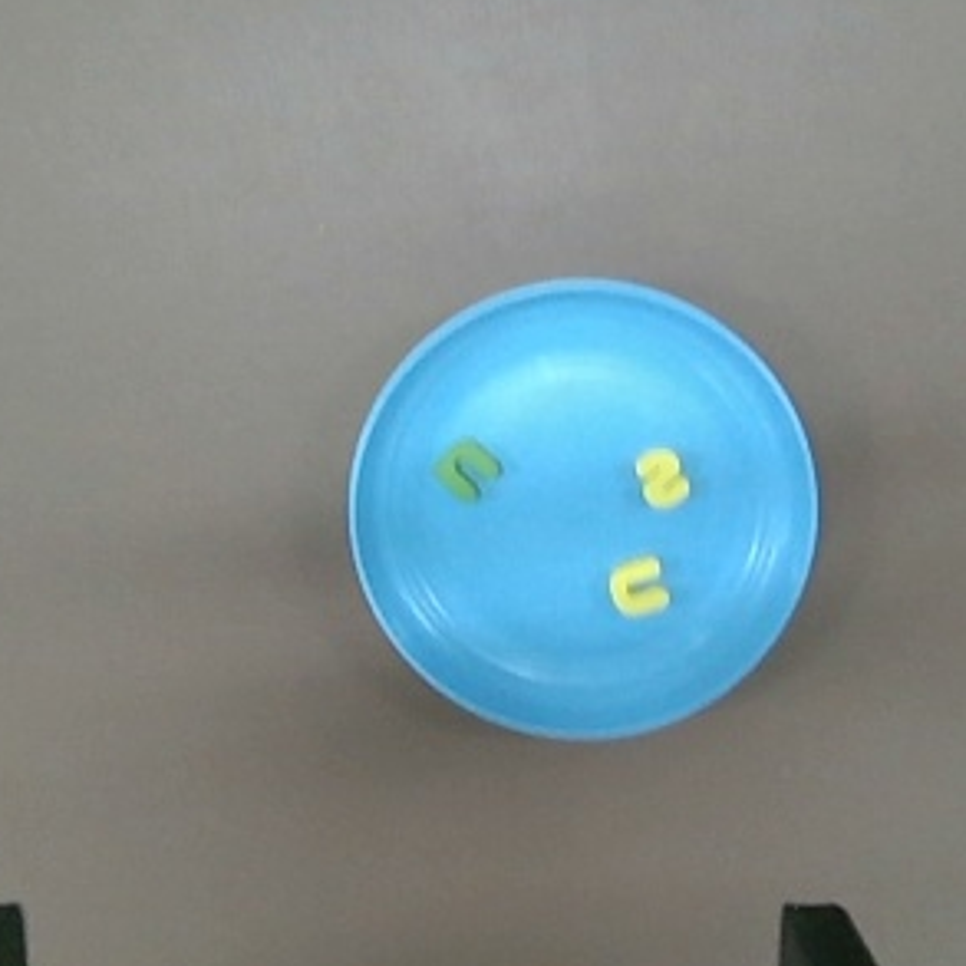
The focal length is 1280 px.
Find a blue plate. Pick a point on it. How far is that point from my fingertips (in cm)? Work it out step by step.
Where the fingertips would meet: at (407, 932), depth ≈ 16.4 cm
Blue plate: at (502, 515), depth ≈ 55.9 cm
Forward = object depth - fingertip depth = 55.9 - 16.4 = 39.5 cm
Right of the fingertips ≈ 1.7 cm
Down from the fingertips ≈ -3.3 cm
Distance = sqrt(forward^2 + right^2 + down^2) = sqrt(39.5^2 + 1.7^2 + (-3.3)^2) = 39.7 cm
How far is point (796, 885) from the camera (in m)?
0.590
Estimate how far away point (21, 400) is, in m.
0.565
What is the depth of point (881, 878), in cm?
58.8
